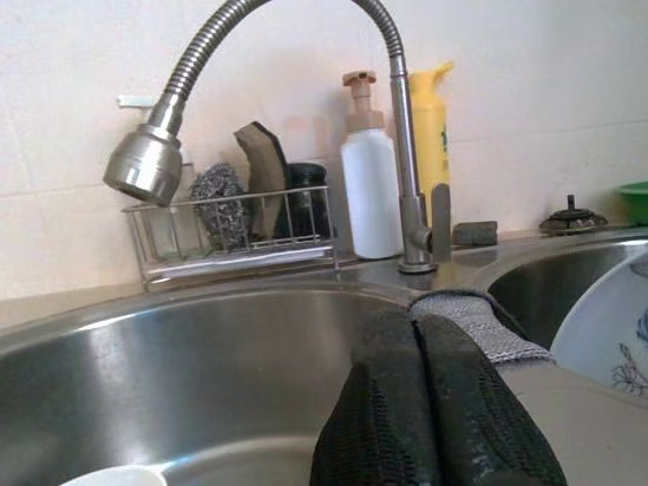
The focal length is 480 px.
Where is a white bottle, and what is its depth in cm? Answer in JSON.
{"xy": [368, 156], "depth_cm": 49.0}
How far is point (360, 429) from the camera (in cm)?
6.2
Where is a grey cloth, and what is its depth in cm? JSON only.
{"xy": [476, 313], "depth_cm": 31.9}
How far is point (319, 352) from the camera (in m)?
0.460
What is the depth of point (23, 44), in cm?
48.0
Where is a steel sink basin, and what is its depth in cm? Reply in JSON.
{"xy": [210, 386], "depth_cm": 46.7}
